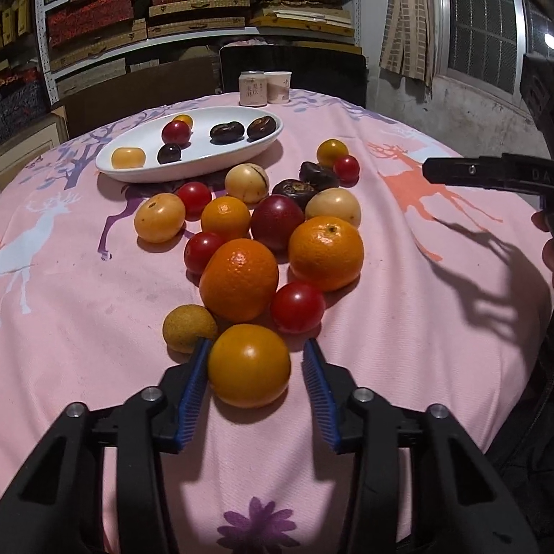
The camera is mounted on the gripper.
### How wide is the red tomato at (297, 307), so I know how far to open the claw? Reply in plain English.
I'd say 2.7 cm.

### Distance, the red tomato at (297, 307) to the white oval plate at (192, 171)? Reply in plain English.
About 18.0 cm.

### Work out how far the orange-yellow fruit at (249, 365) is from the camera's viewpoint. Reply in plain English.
9.7 cm, roughly.

